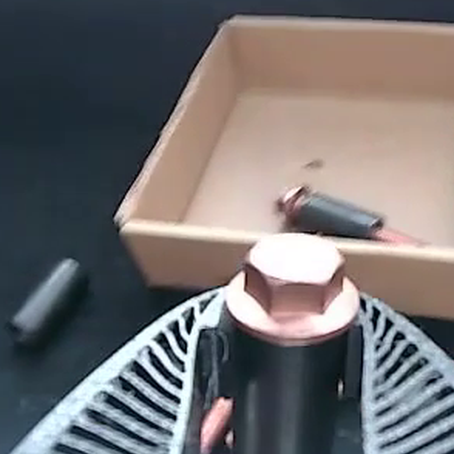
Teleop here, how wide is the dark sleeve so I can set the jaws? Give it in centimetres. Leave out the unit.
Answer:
1.8
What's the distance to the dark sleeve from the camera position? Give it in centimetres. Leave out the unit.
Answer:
31.8
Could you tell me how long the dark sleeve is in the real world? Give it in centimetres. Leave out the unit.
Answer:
4.4
